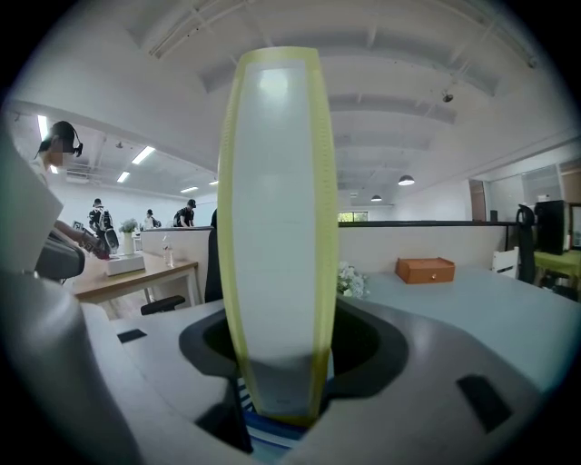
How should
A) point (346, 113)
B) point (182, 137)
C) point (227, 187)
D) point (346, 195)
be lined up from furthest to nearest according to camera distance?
1. point (346, 195)
2. point (346, 113)
3. point (182, 137)
4. point (227, 187)

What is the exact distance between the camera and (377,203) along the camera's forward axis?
5.07 meters

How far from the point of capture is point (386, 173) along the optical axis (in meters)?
4.55

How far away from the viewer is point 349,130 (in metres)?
3.02

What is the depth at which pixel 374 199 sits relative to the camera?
199.69 inches

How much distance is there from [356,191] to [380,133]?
105.08 inches

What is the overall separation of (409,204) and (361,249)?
5.77 metres

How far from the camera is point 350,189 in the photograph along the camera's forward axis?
540.6 centimetres

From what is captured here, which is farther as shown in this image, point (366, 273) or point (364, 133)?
point (364, 133)

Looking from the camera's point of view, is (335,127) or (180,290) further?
(335,127)

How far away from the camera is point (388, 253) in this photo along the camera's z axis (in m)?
0.59

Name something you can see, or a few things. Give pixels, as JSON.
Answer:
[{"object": "orange box", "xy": [426, 270]}]

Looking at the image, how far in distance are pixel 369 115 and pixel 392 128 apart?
0.80 meters

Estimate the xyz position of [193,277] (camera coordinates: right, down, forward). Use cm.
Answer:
(-70.6, 34.9, 84.7)

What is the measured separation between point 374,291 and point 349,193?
5734 millimetres

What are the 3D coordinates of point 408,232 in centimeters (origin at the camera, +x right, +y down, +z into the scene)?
(58.3, 1.6, 55.7)

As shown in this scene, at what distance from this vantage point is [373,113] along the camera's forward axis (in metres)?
2.32

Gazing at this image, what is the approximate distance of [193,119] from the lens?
174.5 centimetres
